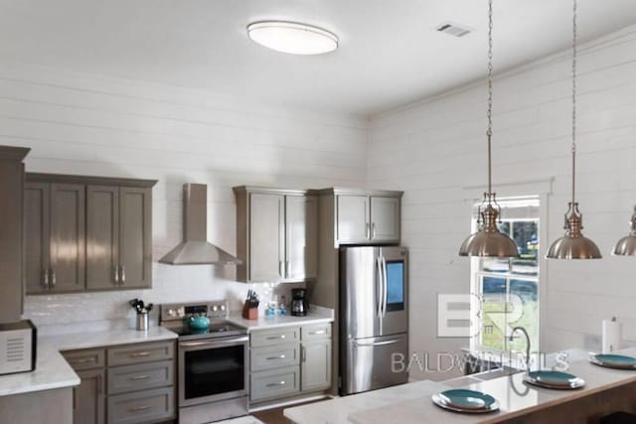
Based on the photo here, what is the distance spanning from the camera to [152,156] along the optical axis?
504cm

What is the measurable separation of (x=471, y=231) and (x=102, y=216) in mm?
3355

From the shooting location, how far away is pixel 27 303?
4.41 metres

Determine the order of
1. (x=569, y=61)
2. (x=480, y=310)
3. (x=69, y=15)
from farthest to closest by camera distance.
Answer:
(x=480, y=310) → (x=569, y=61) → (x=69, y=15)

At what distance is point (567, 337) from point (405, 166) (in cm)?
249

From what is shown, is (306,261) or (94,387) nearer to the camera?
(94,387)

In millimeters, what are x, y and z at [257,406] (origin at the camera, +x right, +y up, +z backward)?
(-585, -1895, -5062)

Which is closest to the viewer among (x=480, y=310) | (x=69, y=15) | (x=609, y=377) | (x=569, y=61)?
(x=609, y=377)

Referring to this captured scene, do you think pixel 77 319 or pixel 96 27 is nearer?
pixel 96 27

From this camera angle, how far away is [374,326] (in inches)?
215

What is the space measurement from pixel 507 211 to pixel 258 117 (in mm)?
2746

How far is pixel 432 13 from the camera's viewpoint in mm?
3389

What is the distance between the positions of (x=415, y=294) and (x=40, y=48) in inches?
165

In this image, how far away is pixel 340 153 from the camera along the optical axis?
20.4ft

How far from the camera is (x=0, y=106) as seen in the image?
4359 mm

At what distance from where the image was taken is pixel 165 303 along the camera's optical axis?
5.04m

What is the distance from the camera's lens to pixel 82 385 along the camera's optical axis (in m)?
4.11

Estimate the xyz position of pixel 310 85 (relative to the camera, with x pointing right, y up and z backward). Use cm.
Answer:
(-7, 123, -506)

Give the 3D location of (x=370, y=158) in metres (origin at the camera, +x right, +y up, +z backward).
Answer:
(0.64, 0.66, -6.40)

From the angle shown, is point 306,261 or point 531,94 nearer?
point 531,94

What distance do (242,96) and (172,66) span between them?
1.11 metres

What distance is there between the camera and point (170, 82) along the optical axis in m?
5.02

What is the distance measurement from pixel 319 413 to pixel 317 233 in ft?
10.1
